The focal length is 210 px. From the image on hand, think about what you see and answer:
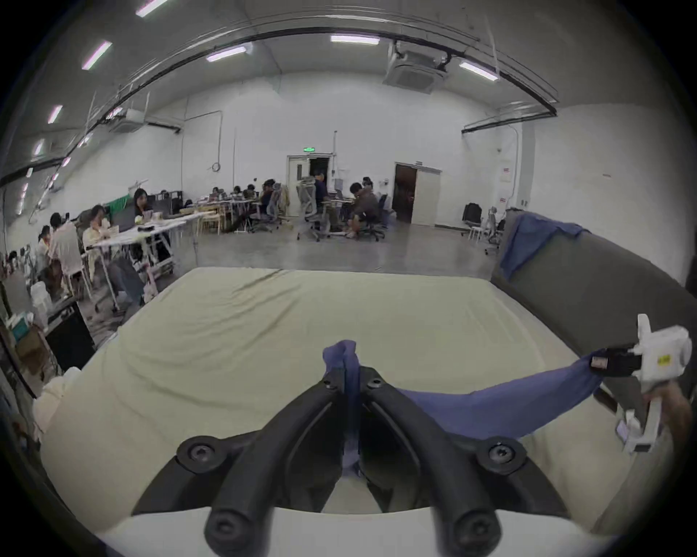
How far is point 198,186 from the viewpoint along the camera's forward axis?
5.919 meters

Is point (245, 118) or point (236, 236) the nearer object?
point (236, 236)

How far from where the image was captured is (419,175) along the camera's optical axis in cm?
625.4

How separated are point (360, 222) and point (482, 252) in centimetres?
311.9

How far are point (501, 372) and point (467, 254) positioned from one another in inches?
169.35

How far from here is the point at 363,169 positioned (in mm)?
6151

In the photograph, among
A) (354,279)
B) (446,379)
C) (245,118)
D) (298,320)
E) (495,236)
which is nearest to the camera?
(446,379)

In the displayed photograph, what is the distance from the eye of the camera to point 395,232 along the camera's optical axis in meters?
5.328

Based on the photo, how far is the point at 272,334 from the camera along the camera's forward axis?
2.155 feet

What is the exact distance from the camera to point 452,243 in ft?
16.219

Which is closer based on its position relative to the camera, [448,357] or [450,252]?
[448,357]

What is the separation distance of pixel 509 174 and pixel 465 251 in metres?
4.552

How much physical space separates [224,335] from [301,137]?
701.8 cm

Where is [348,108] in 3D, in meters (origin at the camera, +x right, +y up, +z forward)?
(-0.024, 5.551, 5.262)

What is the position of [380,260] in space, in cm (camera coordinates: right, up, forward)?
(48.2, 28.0, 316.4)

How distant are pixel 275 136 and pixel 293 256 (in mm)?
5275

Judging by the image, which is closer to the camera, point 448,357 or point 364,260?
point 448,357

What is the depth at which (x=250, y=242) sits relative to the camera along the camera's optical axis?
145.13 inches

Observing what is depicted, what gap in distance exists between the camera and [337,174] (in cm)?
618.6

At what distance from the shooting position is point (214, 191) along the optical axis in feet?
17.388

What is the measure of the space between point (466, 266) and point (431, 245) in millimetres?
1284

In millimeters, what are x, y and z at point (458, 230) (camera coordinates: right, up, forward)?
(4126, 1836, 6994)

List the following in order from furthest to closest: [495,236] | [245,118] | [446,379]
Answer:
[245,118], [495,236], [446,379]
